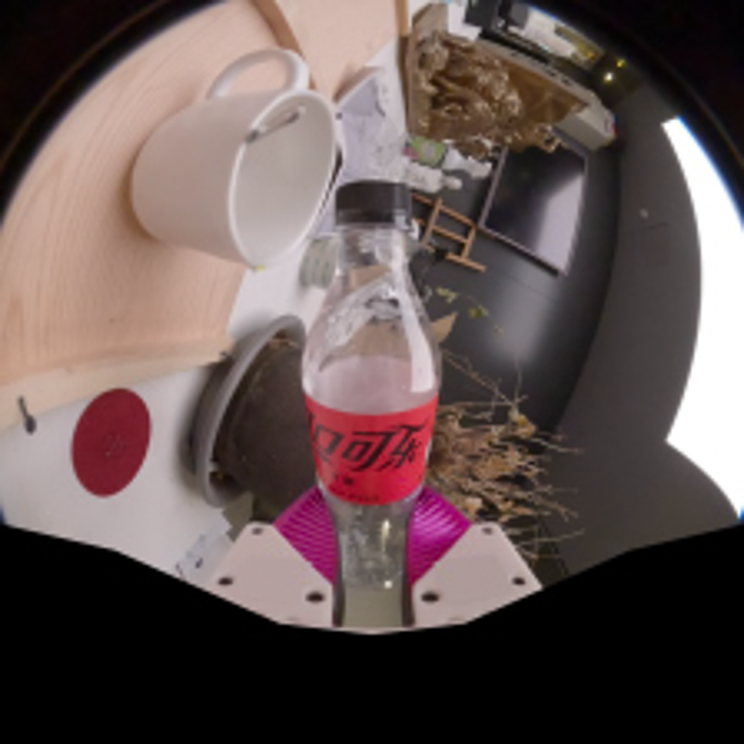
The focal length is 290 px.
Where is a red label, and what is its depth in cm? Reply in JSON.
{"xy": [360, 460], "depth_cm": 9.5}
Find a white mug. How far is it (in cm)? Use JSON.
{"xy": [244, 181], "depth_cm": 14.5}
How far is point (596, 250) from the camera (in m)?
1.99
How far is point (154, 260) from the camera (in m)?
0.13
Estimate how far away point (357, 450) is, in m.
0.09
